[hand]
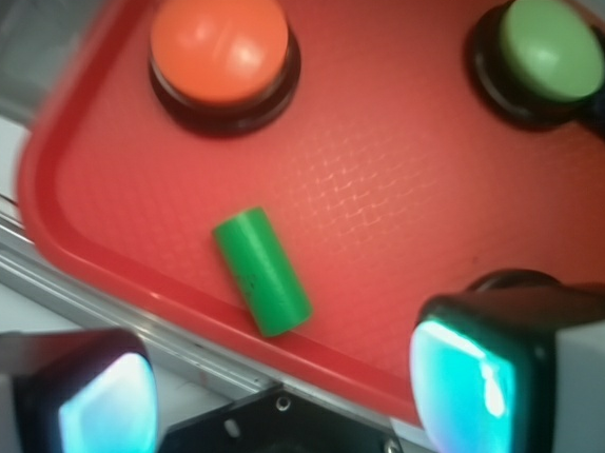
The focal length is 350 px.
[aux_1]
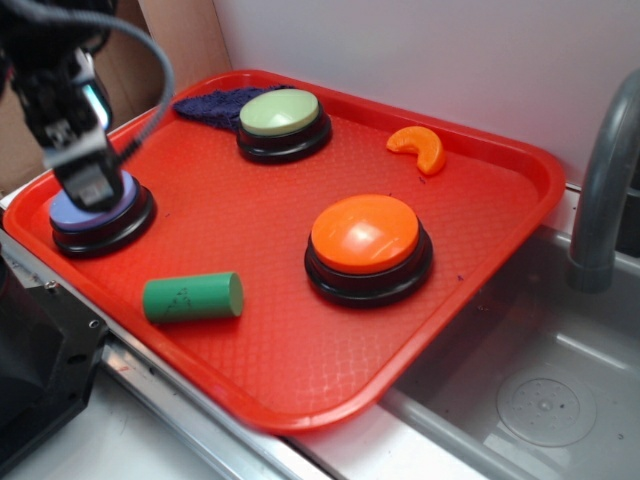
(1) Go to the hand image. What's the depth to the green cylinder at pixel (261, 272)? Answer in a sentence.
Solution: From where the picture was taken, the green cylinder at pixel (261, 272) is about 17.4 cm away.
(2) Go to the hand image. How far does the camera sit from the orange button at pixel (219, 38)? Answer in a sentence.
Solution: From where the picture was taken, the orange button at pixel (219, 38) is about 17.4 cm away.
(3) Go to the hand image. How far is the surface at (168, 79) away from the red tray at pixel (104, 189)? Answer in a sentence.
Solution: From the surface at (168, 79) to the red tray at pixel (104, 189) it is 7.3 cm.
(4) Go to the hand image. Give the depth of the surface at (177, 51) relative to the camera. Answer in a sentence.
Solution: In camera coordinates, the surface at (177, 51) has a depth of 17.2 cm.
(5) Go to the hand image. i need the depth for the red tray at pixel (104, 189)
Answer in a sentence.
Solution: The distance from the camera to the red tray at pixel (104, 189) is 19.3 cm.
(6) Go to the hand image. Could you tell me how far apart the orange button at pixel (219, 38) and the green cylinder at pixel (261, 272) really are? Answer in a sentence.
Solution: The real-world distance between the orange button at pixel (219, 38) and the green cylinder at pixel (261, 272) is approximately 12.2 cm.
